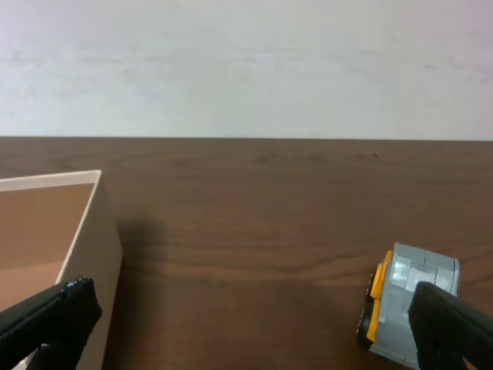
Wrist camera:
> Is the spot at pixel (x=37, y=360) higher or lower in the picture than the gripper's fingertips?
Lower.
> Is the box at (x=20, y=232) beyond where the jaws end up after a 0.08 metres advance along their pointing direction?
Yes.
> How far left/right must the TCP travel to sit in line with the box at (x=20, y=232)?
21.6 centimetres left.
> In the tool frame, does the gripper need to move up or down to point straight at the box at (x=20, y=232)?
Down.
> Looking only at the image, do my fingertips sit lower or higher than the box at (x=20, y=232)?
Lower.
